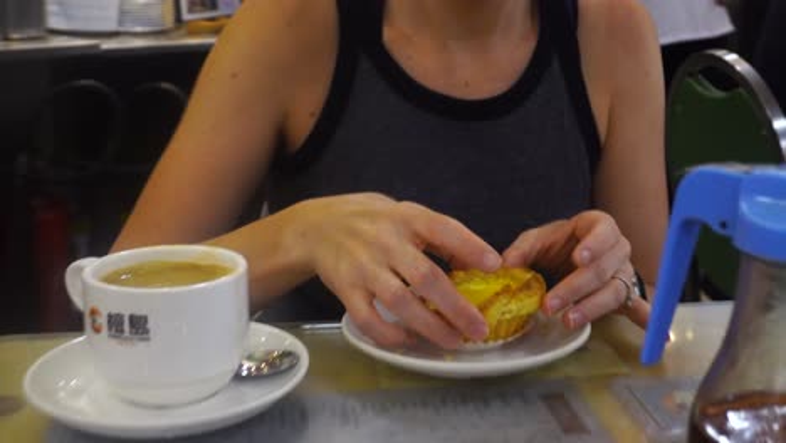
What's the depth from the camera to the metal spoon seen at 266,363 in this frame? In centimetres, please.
Roughly 93.7 cm from the viewpoint.
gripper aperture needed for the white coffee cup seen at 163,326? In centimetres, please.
8.8 cm, roughly.
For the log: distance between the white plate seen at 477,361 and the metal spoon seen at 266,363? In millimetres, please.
It comes to 127 mm.
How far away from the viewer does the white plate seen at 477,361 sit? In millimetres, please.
It's about 947 mm away.
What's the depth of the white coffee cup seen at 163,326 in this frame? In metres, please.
It's about 0.856 m away.
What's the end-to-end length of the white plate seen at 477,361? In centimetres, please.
Around 14.2 cm long.
